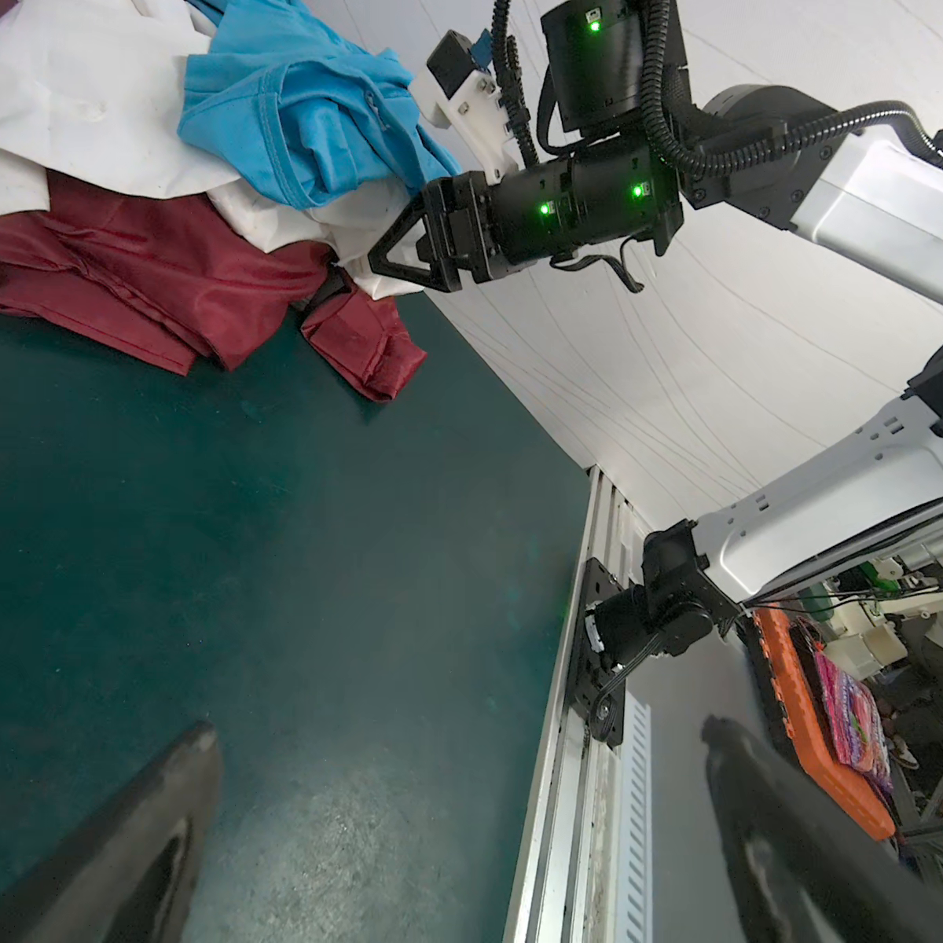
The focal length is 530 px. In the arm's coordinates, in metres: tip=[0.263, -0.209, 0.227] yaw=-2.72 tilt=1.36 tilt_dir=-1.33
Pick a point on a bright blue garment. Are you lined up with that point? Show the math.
Bright blue garment: pixel (300, 106)
Spot straight below the gripper: (89, 939)
Offset right in the image ≈ -0.096 m, ignoring height (the point only appears right of the landing spot because of the viewpoint)
Offset up in the image ≈ 0.382 m
Image right, in the arm's axes = (cos(yaw), sin(yaw)) = (cos(-2.72), sin(-2.72)) = (-0.912, -0.409)
Image up, in the arm's axes = (-sin(yaw), cos(yaw)) = (0.409, -0.912)
Move = offset right × image right + offset up × image up = -0.096 × (-0.912, -0.409) + 0.382 × (0.409, -0.912) = (0.244, -0.309) m
Target = tip + move = (0.263, -0.209) + (0.244, -0.309) = (0.507, -0.518) m
Length of the move = √(0.244² + (-0.309)²) = 0.394 m
Lined up (within 0.02 m)? 0.394 ≥ 0.02, so no
